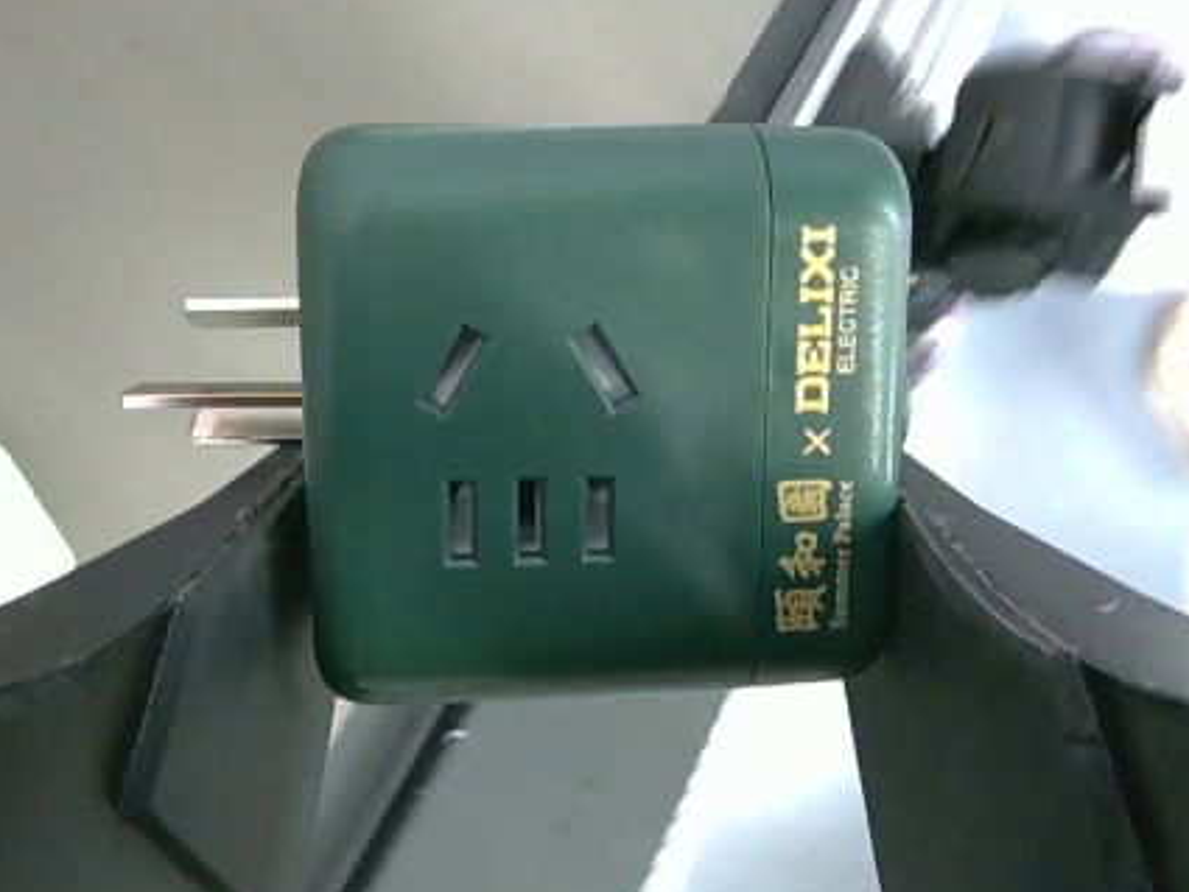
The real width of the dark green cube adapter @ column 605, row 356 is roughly 56 millimetres.
